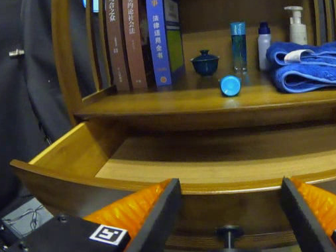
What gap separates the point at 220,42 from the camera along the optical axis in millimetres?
563

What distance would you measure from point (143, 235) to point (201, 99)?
0.298 meters

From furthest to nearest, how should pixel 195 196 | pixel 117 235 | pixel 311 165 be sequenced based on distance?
pixel 311 165 > pixel 195 196 > pixel 117 235

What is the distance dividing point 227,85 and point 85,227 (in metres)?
0.322

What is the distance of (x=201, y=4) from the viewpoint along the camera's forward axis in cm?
52.4

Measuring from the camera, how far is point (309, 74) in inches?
10.77

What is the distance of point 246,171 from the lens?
0.338m

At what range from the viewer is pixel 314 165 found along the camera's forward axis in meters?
0.296

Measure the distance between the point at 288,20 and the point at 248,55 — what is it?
0.170 meters

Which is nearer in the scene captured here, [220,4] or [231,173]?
[231,173]

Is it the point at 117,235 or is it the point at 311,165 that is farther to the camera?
the point at 311,165

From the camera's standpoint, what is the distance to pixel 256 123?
17.99 inches

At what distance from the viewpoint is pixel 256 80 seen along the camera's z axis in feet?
1.335

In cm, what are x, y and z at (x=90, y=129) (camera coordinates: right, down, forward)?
(-15.1, 1.2, 40.3)

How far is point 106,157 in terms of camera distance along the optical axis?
447mm

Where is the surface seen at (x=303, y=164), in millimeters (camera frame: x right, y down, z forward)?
(218, 82, 309)

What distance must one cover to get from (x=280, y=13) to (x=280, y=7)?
0.021m
